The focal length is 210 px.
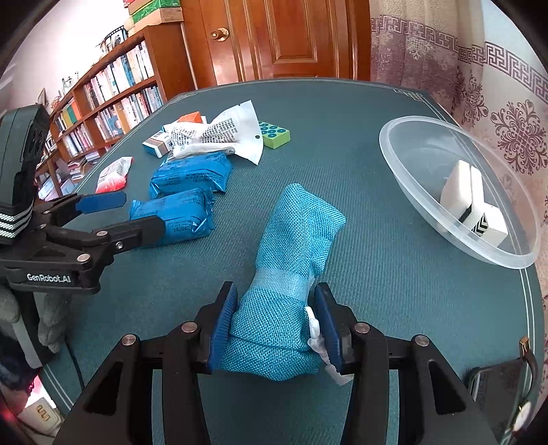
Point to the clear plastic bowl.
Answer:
(404, 178)

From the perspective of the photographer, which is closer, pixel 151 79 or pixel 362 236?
pixel 362 236

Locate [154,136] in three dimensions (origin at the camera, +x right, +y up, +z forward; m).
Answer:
(-0.204, 0.162, 0.289)

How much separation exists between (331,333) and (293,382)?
4.9cm

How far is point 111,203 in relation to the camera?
0.173 meters

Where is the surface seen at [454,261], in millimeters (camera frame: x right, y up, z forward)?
(144, -23, 121)

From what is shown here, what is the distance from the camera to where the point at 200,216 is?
16.0 centimetres

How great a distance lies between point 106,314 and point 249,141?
0.241m

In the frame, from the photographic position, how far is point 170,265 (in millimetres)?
155

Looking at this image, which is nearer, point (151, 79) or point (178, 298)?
point (178, 298)

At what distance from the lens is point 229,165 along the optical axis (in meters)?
0.215

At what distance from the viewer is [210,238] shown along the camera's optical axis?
0.547ft

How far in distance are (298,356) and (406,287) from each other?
0.293ft

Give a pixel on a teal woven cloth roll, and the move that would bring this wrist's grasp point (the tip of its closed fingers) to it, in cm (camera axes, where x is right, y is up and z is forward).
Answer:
[294,246], offset (0.9, 2.9, -2.3)

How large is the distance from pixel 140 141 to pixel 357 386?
49.4 cm

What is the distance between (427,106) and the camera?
0.311 metres

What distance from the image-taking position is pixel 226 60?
0.704 m

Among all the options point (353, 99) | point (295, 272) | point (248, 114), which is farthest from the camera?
point (353, 99)

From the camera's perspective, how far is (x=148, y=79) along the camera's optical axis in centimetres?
61.1
